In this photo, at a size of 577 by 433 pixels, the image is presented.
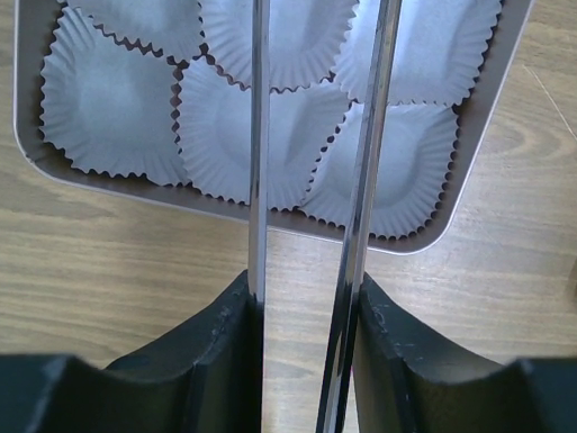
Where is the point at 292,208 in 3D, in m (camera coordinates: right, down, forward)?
(0.002, -0.004, 0.218)

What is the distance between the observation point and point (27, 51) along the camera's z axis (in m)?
0.180

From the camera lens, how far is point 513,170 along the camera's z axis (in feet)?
0.785

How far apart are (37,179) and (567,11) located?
28.7 centimetres

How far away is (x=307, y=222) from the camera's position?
207 millimetres

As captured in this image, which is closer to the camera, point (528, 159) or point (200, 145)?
point (200, 145)

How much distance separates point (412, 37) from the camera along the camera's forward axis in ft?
0.701

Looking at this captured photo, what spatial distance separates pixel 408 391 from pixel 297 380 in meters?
0.240

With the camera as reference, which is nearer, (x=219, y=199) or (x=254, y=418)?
(x=254, y=418)

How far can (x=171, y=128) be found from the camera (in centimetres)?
20.0

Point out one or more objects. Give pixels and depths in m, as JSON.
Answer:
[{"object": "tin", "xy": [486, 101], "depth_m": 0.179}]

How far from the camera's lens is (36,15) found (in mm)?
180

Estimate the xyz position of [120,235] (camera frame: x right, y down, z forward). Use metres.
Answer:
(-0.095, 0.011, 0.252)

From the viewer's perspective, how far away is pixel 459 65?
0.668 feet

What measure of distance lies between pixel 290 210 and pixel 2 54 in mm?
160

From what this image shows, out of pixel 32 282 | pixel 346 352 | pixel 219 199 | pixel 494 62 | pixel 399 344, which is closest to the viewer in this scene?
pixel 399 344

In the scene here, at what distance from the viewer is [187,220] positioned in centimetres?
24.9

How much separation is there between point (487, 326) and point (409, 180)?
11.7 centimetres
